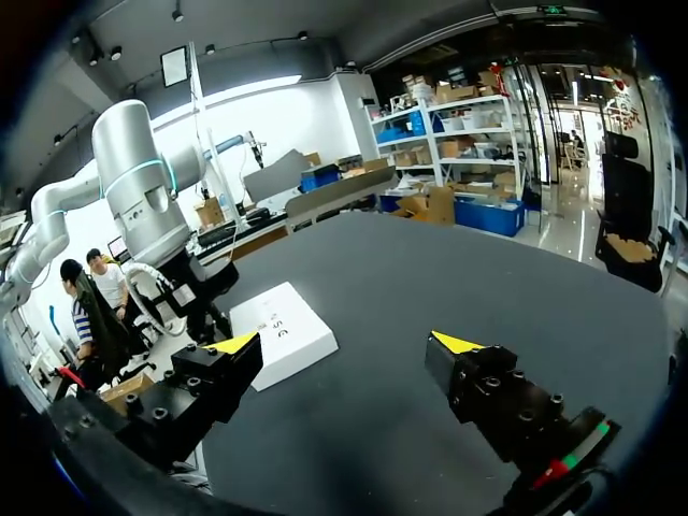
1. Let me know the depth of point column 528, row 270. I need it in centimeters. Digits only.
31.8
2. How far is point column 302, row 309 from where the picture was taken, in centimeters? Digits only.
35.4
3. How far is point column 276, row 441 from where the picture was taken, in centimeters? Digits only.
18.6
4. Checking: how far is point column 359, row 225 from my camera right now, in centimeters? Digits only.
78.5
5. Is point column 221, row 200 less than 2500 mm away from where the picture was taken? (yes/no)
Yes
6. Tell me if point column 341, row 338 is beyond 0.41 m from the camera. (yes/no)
No
